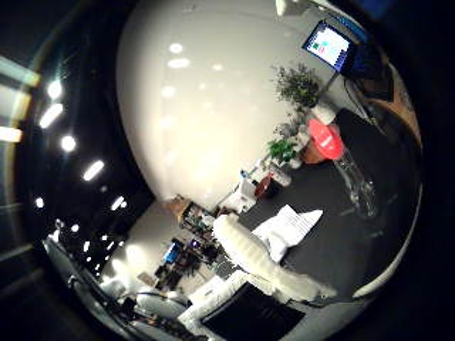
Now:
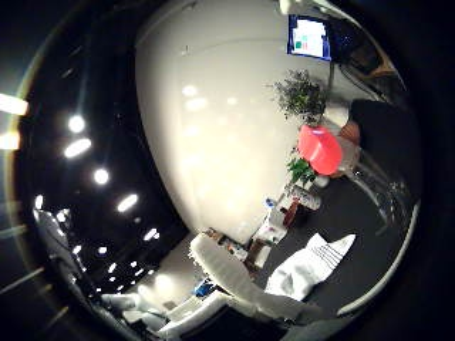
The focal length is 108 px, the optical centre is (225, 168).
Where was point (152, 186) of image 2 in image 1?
[118, 150]
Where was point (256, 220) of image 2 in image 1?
[223, 189]
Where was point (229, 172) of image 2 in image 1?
[206, 140]
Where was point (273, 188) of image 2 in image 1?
[246, 161]
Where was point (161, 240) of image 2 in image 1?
[127, 209]
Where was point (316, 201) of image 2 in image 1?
[286, 178]
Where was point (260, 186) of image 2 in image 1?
[234, 158]
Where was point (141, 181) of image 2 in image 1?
[107, 144]
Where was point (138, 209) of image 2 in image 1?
[104, 176]
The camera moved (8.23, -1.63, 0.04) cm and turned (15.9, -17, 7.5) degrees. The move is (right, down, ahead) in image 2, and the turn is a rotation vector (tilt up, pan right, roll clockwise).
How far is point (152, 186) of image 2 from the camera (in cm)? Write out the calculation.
Match in image 1: (118, 150)
Lens distortion: too large to triangulate
Depth by eye ≈ 371.4 cm
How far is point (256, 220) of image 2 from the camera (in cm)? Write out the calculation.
Match in image 1: (223, 189)
Lens distortion: too large to triangulate
Depth by eye ≈ 132.1 cm
